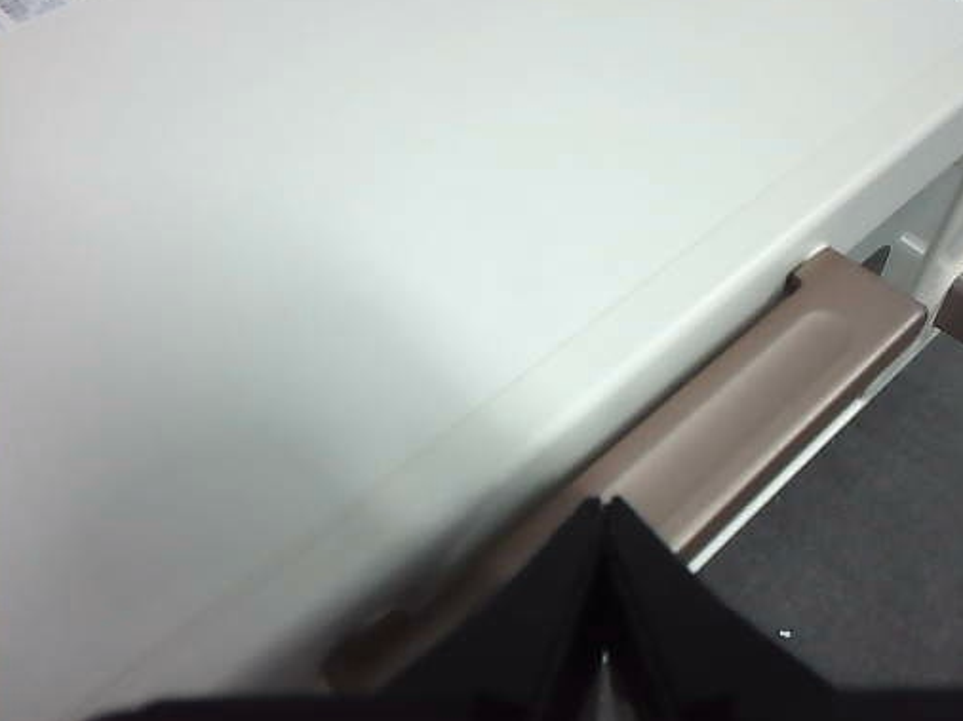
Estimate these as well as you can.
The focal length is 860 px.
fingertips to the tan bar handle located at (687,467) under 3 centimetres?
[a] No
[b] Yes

a

